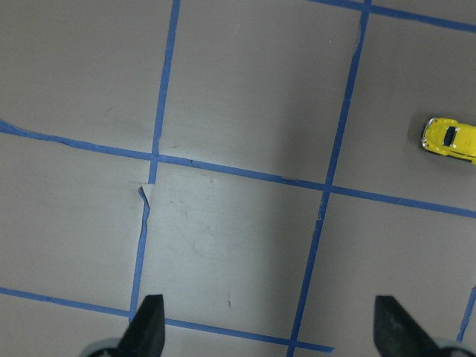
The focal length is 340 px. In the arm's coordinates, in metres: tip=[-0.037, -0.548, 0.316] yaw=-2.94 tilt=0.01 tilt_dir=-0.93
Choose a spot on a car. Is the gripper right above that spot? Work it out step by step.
Car: pixel (447, 137)
Spot straight below the gripper: (251, 197)
Offset right in the picture ≈ 0.248 m
Offset up in the picture ≈ 0.078 m
Picture right, in the arm's axes = (cos(yaw), sin(yaw)) = (cos(-2.94), sin(-2.94)) = (-0.980, -0.200)
Picture up, in the arm's axes = (-sin(yaw), cos(yaw)) = (0.200, -0.980)
Move = offset right · picture right + offset up · picture up = 0.248 · (-0.980, -0.200) + 0.078 · (0.200, -0.980) = (-0.227, -0.126) m
New position = tip + move = (-0.037, -0.548) + (-0.227, -0.126) = (-0.264, -0.674) m
Distance to move = √((-0.227)² + (-0.126)²) = 0.260 m
Lined up (within 0.02 m)? 0.260 ≥ 0.02, so no
